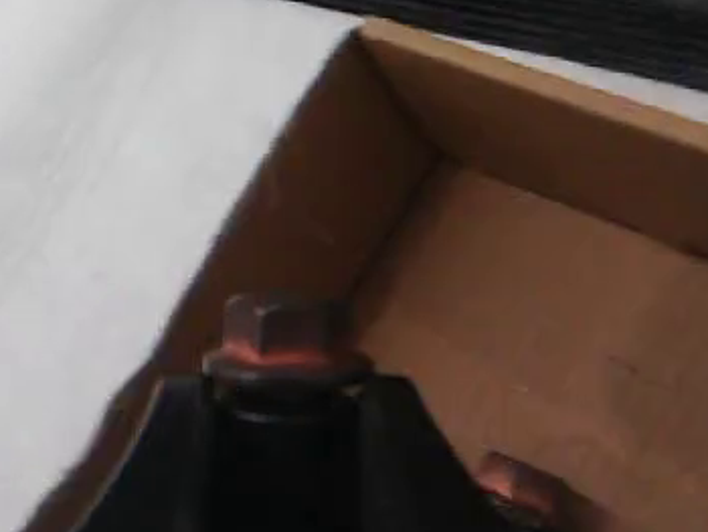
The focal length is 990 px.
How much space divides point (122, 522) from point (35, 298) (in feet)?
0.72

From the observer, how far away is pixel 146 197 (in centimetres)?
28.7

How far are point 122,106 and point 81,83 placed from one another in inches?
0.92

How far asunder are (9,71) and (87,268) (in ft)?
0.33

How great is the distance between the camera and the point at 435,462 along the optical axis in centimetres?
9.4

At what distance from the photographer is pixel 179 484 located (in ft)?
0.29

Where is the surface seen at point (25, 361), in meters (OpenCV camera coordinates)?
(-0.094, 0.027, 0.282)

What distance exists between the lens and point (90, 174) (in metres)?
0.30

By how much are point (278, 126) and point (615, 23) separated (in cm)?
9.3

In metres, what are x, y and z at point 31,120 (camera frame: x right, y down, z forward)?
(-0.109, -0.049, 0.325)

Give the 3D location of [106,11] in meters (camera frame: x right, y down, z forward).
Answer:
(-0.085, -0.087, 0.330)

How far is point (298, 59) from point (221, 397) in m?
0.19

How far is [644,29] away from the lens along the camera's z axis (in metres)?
0.24

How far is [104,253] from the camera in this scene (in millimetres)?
286

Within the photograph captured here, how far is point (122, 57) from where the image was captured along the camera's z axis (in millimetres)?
317

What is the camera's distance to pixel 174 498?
0.09 metres

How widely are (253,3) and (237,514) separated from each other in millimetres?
220

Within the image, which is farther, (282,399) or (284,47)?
(284,47)

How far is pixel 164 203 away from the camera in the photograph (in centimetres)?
28.3
